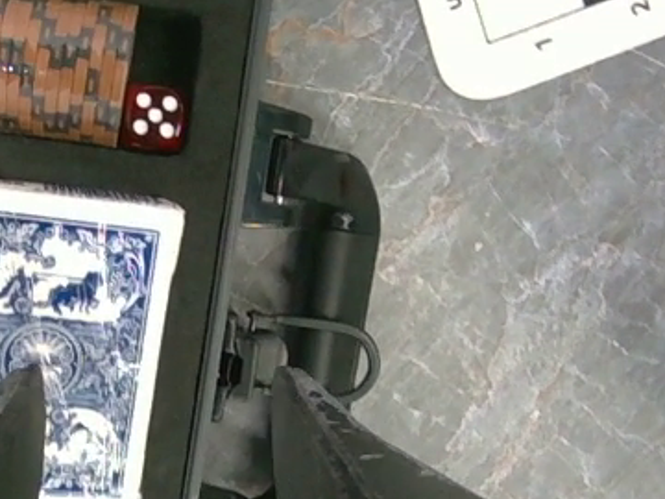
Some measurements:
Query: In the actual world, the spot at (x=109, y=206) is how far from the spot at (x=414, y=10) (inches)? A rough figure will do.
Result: About 5 in apart.
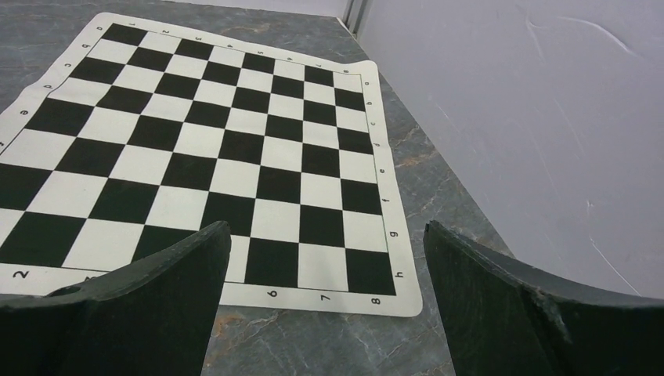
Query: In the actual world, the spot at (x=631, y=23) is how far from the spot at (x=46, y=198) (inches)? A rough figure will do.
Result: About 17 in apart.
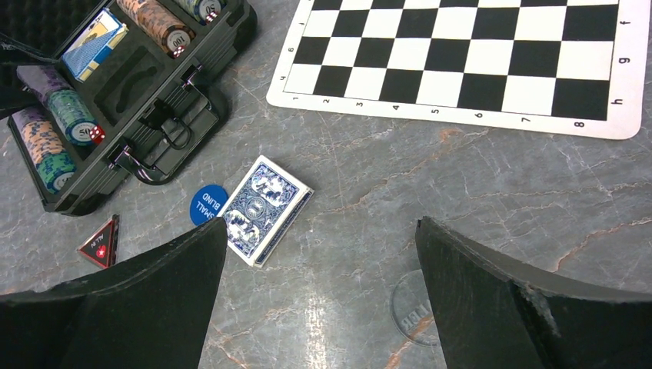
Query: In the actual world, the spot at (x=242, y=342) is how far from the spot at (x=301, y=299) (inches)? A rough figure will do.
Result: About 3 in apart.
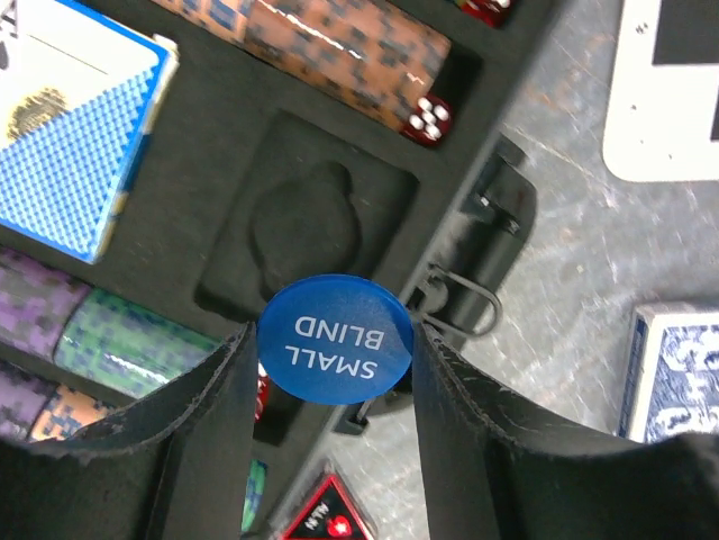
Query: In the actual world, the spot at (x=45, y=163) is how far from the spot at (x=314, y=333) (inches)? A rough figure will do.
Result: About 5 in apart.
